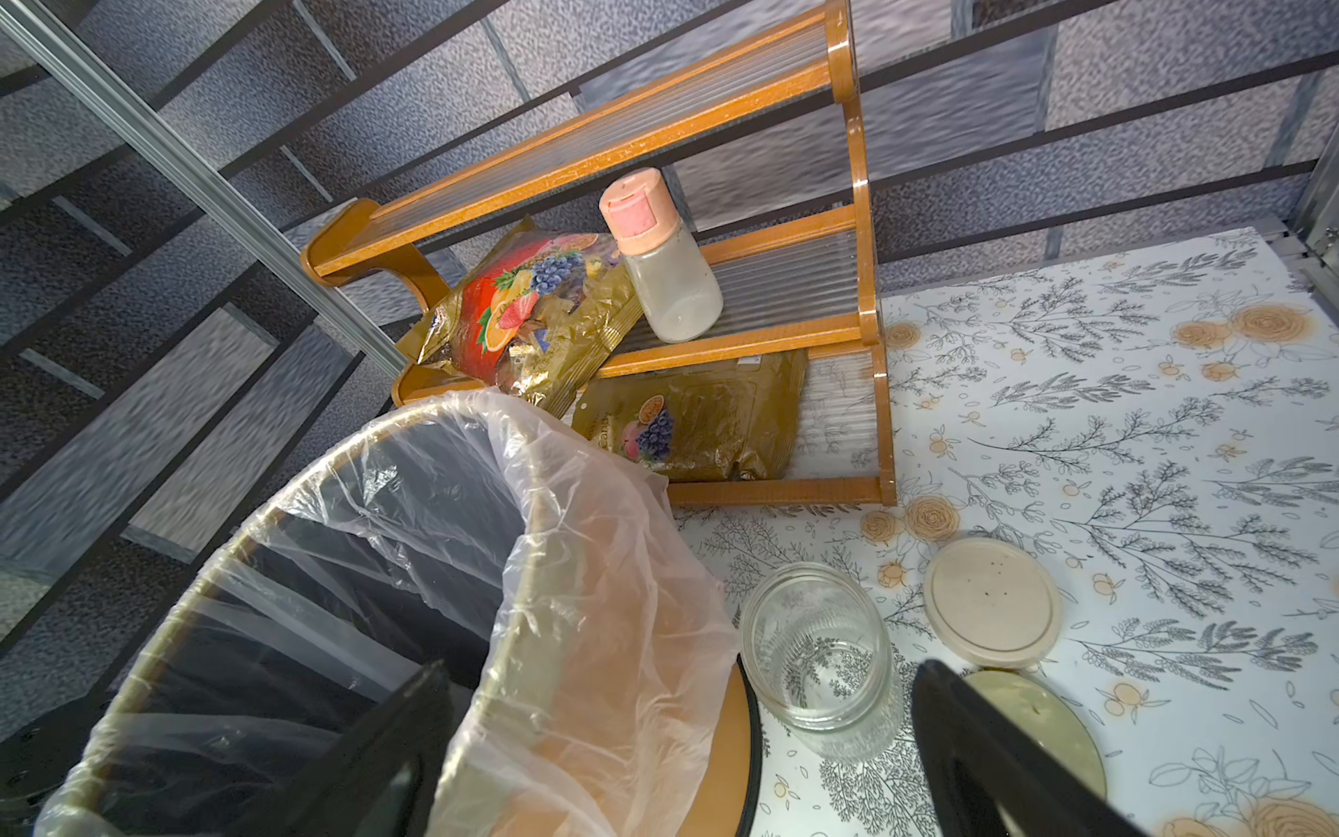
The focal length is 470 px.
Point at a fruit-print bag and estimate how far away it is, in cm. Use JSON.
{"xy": [527, 326], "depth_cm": 40.6}
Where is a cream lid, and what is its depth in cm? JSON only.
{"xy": [992, 594], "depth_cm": 31.9}
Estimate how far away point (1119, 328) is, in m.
0.413
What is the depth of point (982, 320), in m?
0.475
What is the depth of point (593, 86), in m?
0.488
